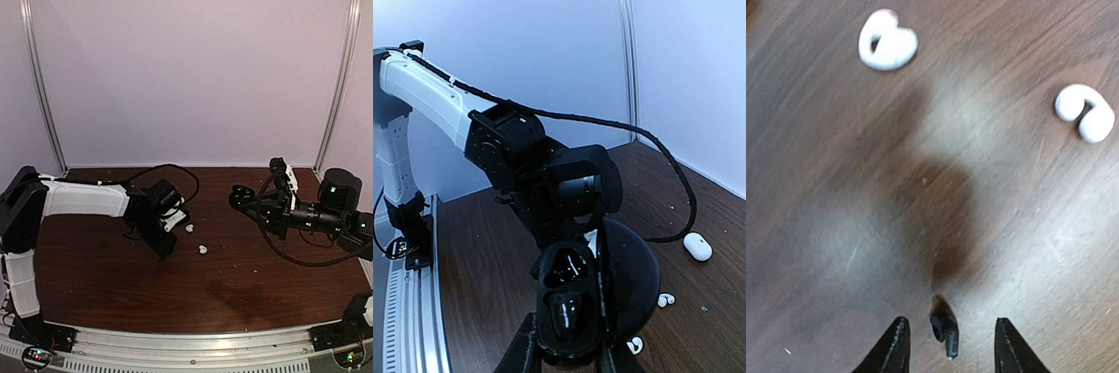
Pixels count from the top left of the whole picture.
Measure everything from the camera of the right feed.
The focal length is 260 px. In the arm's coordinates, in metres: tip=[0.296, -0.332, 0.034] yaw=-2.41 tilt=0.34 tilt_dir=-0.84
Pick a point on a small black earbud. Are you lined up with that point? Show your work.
Small black earbud: pixel (946, 334)
Where the gripper would land: (952, 299)
Offset right in the picture ≈ -0.003 m
Offset up in the picture ≈ -0.018 m
Picture right, in the arm's axes = (cos(yaw), sin(yaw)) = (cos(-2.41), sin(-2.41)) = (-0.744, -0.668)
Picture up, in the arm's axes = (-sin(yaw), cos(yaw)) = (0.668, -0.744)
Move = offset right * picture right + offset up * picture up = -0.003 * (-0.744, -0.668) + (-0.018) * (0.668, -0.744) = (-0.010, 0.015) m
New position = tip + move = (0.296, -0.332) + (-0.010, 0.015) = (0.286, -0.317) m
Distance to move = sqrt((-0.010)^2 + 0.015^2) = 0.018 m
Lined up (within 0.02 m)? 0.018 < 0.02, so yes
